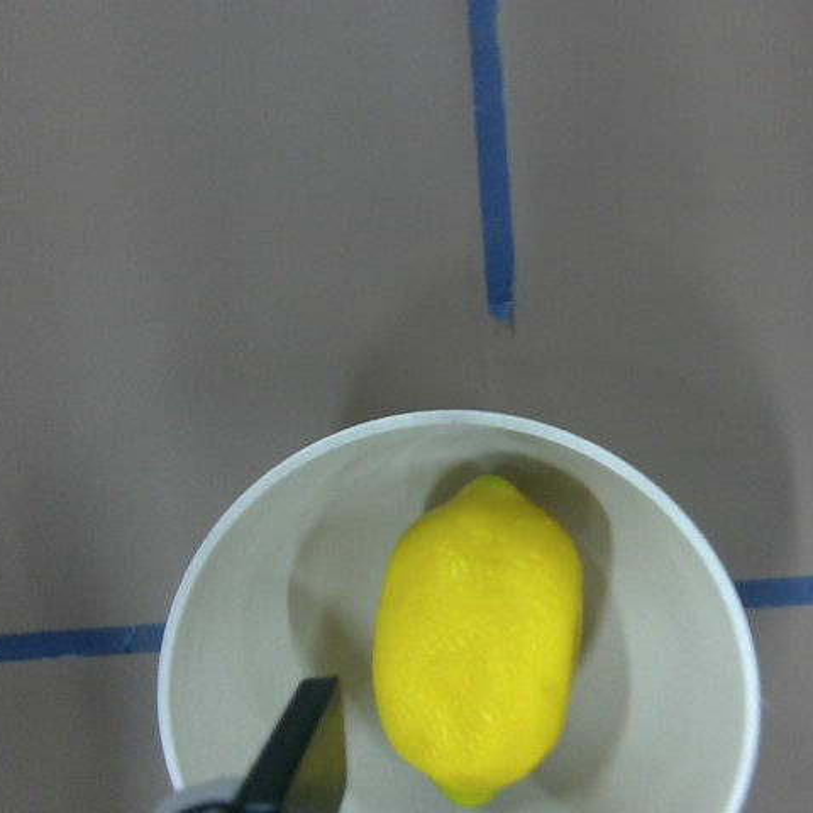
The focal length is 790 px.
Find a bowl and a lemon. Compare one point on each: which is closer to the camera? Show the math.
Bowl: pixel (276, 597), depth ≈ 23.6 cm
Lemon: pixel (476, 642), depth ≈ 20.4 cm
Compare the depths: 20.4 < 23.6
Closer to the camera: lemon
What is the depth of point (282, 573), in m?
0.236
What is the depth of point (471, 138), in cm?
25.2
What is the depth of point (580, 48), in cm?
24.7
